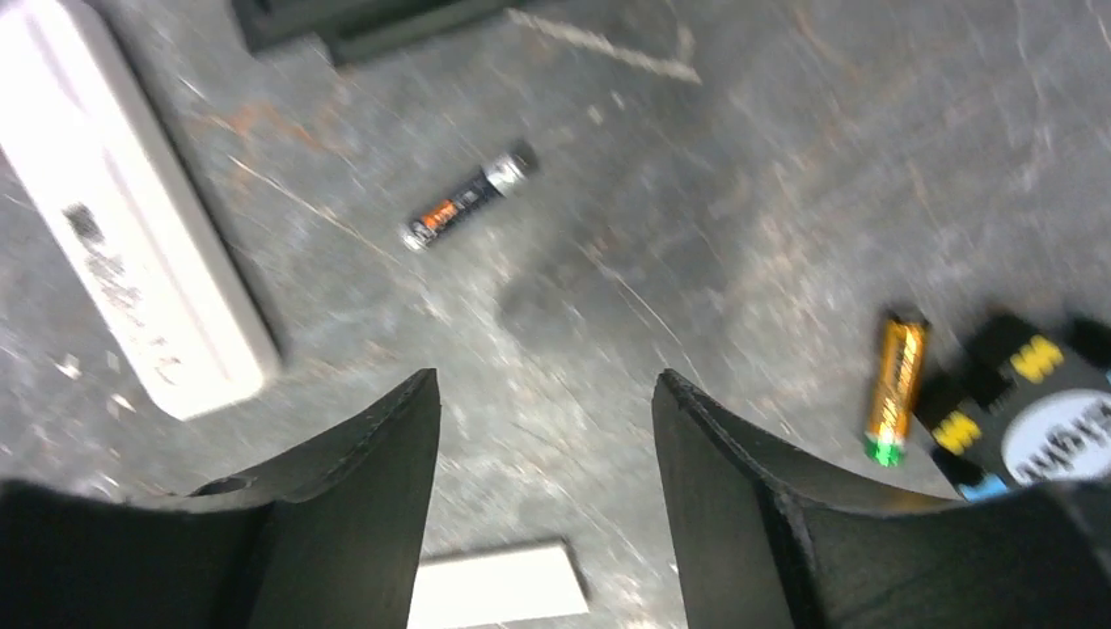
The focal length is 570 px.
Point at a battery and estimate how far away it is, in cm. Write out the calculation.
Location: (507, 171)
Edges: (406, 245), (533, 154)
Apparent span = sqrt((533 - 406)**2 + (245 - 154)**2) = 156 px
True span ~ 4.9 cm
Depth = focal length * true span / apparent span = 570 * 4.9 / 156 = 17.9 cm
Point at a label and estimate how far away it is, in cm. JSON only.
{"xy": [1059, 433], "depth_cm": 13.7}
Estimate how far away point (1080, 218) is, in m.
0.139
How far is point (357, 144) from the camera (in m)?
0.171
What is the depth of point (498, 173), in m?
0.165
